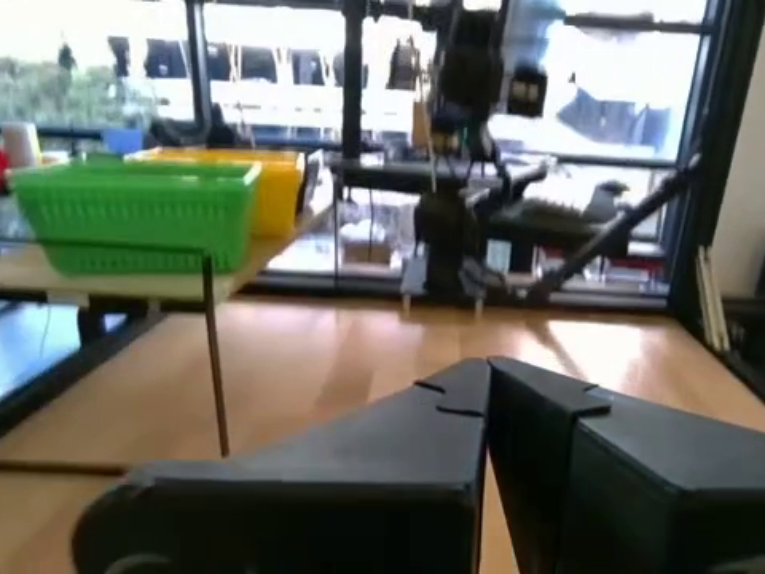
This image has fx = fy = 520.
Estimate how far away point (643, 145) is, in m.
2.846
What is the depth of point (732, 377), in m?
0.639
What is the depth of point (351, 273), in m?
0.908
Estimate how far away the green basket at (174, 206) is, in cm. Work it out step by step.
True size ≈ 15.5 cm
Edges: (26, 217), (249, 217)
Size in the image = 249 - 26 = 223 px
Distance from the camera = focal length × true size / size in the image = 520 × 15.5 / 223 = 36.1 cm
